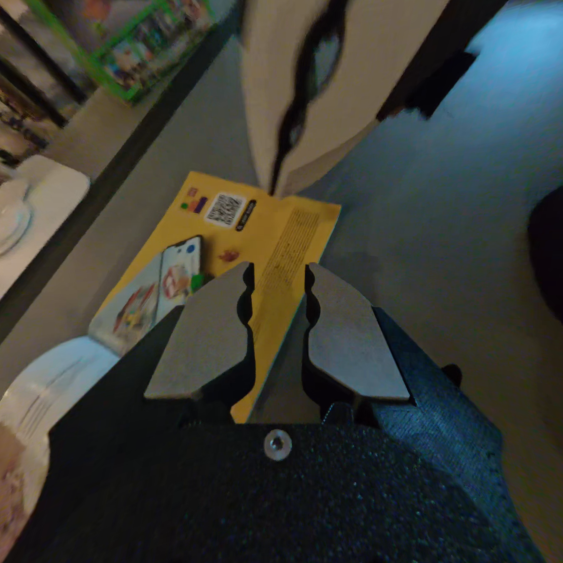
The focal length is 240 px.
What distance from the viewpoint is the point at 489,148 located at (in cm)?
20.1

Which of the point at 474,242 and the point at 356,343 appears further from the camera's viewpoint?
the point at 474,242

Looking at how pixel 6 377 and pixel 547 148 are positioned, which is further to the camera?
pixel 6 377

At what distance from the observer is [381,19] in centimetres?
7.3

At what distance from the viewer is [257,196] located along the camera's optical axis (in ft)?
0.78

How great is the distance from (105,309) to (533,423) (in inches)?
13.29

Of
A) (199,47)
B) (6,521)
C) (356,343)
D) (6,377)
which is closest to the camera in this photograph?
(356,343)

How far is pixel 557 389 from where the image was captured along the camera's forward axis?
0.14m

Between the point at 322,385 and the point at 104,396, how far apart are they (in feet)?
0.19

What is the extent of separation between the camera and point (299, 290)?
195mm

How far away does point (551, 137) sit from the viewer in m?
0.19

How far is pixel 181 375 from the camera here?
6.7cm

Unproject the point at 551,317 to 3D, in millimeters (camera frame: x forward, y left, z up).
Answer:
(154, -175, -24)

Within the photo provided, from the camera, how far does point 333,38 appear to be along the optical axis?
302mm

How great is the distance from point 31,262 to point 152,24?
34.4cm

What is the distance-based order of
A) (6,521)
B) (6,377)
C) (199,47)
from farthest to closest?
(199,47) > (6,377) > (6,521)

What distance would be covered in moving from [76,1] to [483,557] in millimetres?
494

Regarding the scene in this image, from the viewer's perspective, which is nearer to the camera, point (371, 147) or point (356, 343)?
point (356, 343)

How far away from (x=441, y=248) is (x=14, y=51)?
4.23 meters

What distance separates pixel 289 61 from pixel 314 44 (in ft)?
0.05

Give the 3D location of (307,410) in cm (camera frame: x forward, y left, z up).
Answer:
(16.8, -1.8, -9.2)

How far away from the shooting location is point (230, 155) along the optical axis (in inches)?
10.57

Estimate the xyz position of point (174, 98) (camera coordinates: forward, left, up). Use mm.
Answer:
(330, 149, 254)
